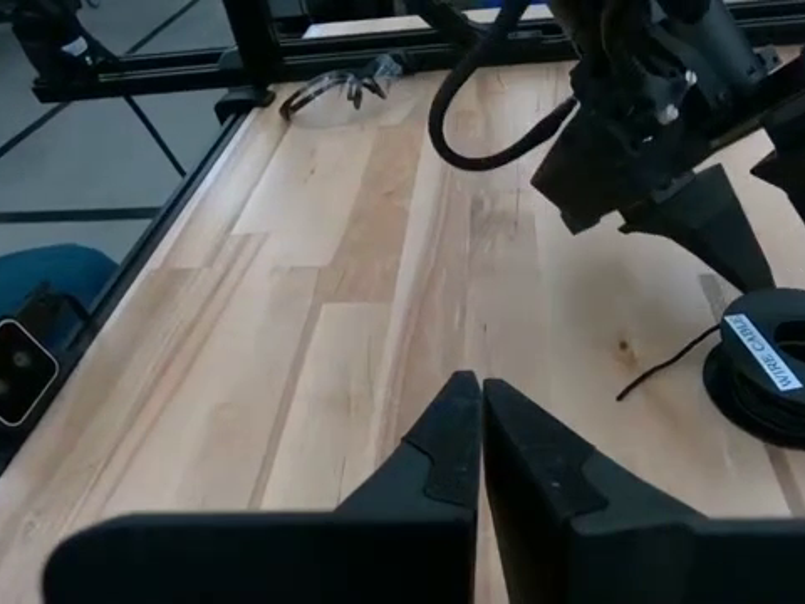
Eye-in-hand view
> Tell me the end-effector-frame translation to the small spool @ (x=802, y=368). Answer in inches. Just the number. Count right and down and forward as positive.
5.7, 1.9, 4.2
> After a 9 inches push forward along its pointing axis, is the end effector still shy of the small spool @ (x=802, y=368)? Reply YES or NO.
NO
